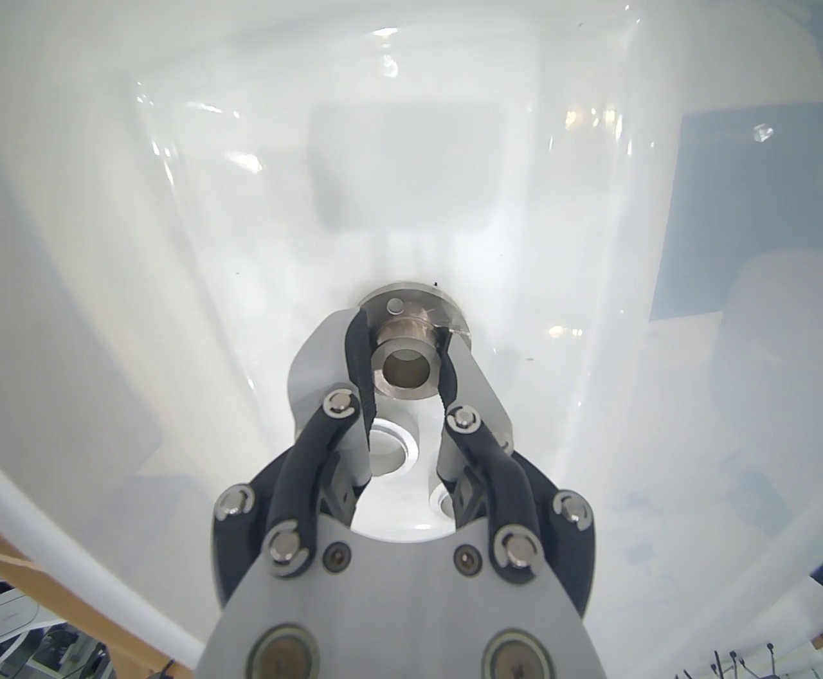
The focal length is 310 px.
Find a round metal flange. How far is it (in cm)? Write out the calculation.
Location: (404, 314)
Edges: (407, 283), (429, 396)
Span in pixels = √((429 - 407)² + (396 - 283)²) = 115 px
True span ≈ 5.1 cm
Distance = focal length × true span / span in pixels = 310 × 5.1 / 115 = 13.7 cm
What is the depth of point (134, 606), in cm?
9.4
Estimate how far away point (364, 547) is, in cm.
6.0
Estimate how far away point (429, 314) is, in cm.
13.0
